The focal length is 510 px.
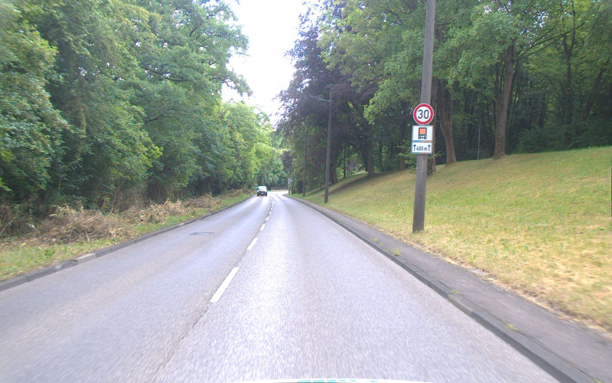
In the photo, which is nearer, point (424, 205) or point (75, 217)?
point (75, 217)

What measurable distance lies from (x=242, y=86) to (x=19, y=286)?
112ft

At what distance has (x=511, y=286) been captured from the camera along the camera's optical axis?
7.96 m

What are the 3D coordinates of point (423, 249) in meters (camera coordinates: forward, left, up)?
(12.53, -2.73, -1.40)

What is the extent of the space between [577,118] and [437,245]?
29119mm

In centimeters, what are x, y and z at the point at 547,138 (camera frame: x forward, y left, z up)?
(4125, -1894, 380)

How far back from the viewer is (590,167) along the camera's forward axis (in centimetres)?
1788

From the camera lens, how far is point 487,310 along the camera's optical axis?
6204 millimetres

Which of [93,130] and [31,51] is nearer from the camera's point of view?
[31,51]

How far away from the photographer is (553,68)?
122 ft

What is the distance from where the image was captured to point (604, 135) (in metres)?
32.4

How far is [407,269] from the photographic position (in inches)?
384

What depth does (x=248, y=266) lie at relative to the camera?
1031 centimetres

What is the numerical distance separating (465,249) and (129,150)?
12792 millimetres

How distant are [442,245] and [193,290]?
669cm

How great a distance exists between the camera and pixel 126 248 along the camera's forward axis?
1336 centimetres

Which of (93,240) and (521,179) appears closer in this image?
(93,240)

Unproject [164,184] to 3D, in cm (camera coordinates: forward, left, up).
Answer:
(3259, 925, 25)

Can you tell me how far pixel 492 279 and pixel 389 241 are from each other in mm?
6018

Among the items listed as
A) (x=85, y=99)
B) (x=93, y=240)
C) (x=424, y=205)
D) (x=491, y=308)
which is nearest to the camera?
(x=491, y=308)

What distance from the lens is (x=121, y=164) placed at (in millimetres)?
20718

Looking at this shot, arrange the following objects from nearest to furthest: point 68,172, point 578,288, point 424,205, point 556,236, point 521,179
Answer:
point 578,288, point 556,236, point 68,172, point 521,179, point 424,205

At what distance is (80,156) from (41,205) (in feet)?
6.18
